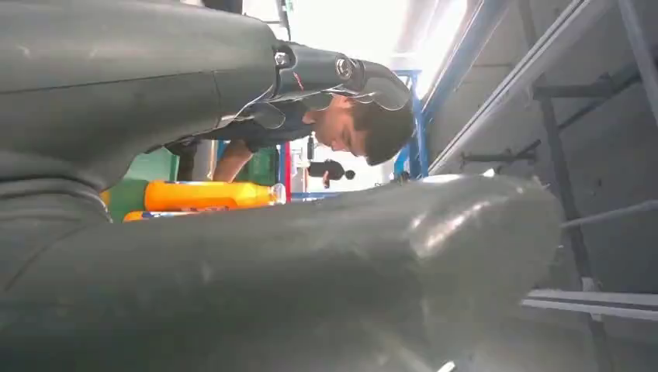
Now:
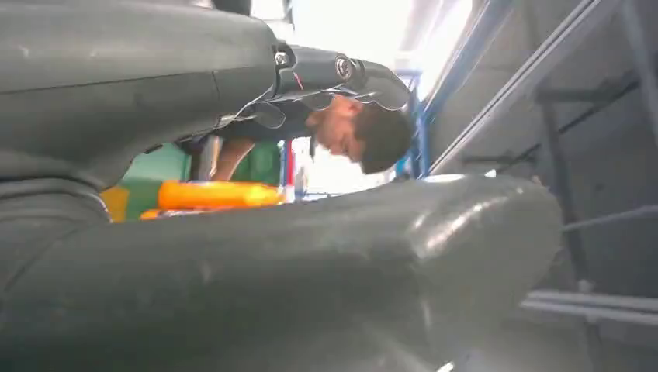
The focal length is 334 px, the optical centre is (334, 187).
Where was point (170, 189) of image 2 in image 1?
[156, 189]
